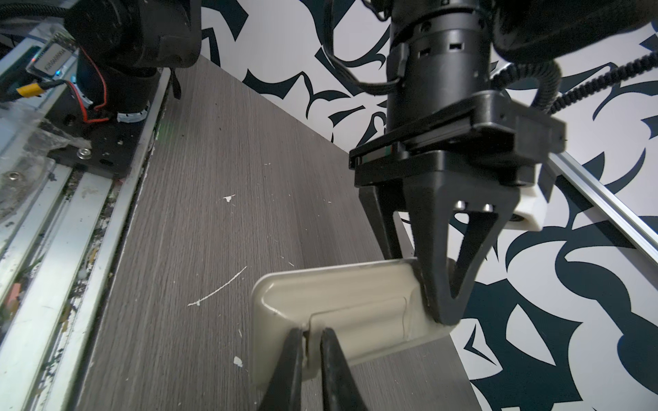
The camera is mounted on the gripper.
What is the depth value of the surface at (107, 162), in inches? 9.3 inches
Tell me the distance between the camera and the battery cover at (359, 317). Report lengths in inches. 3.9 inches
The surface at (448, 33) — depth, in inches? 4.5 inches
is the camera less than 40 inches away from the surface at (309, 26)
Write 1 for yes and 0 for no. 1
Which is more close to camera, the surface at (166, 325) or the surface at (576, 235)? the surface at (166, 325)
